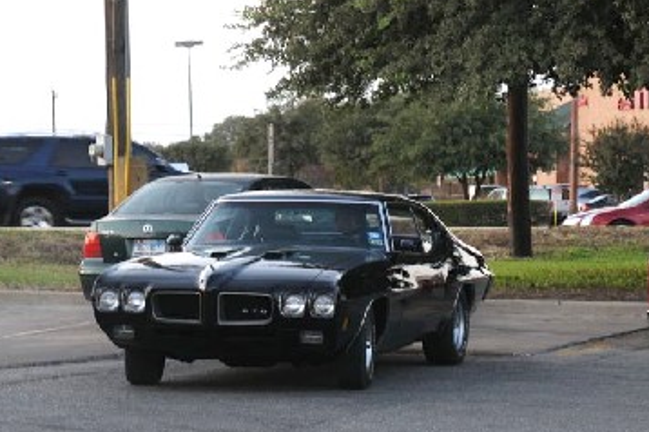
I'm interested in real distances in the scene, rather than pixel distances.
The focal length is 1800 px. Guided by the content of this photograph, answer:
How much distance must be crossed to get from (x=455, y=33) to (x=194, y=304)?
1037 cm

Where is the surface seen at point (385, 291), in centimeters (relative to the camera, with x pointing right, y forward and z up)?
(43, 1274, -53)

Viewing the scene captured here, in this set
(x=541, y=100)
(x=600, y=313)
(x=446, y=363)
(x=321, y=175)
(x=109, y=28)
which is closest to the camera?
(x=446, y=363)

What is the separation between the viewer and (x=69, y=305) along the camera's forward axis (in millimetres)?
20628

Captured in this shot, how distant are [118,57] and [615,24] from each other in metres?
6.55

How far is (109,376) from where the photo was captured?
13.2m

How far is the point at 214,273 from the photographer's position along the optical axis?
12.0m

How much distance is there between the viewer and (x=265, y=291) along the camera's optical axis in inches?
465

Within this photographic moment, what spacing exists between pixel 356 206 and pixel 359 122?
52443mm

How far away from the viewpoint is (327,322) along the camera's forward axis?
38.7 ft

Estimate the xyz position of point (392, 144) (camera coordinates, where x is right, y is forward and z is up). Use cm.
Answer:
(227, 6017, 240)

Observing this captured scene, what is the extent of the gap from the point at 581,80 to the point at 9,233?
1022 centimetres

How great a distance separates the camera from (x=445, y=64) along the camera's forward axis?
2164 centimetres

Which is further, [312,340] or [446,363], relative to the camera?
[446,363]

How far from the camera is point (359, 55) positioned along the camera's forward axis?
24191mm

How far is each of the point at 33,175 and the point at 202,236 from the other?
798 inches

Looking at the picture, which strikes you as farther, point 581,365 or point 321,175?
point 321,175

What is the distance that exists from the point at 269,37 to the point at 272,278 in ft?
47.9

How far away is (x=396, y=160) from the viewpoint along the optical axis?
60236 mm

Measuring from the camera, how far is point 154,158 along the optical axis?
3424cm

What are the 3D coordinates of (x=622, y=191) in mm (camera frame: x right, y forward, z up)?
(9742, 58835, 799)

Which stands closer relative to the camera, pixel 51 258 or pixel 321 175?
pixel 51 258

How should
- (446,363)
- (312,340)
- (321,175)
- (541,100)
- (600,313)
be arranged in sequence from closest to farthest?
(312,340)
(446,363)
(600,313)
(541,100)
(321,175)
